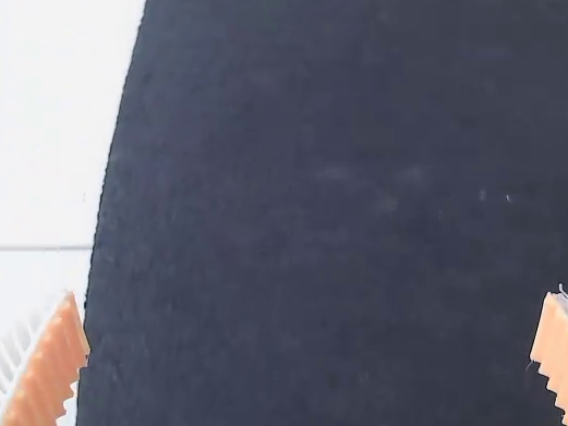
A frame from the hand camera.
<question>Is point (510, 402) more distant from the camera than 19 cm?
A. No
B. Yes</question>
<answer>B</answer>
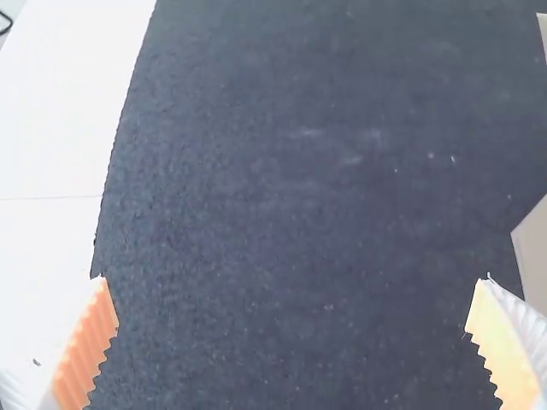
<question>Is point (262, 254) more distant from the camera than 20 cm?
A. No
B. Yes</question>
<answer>B</answer>
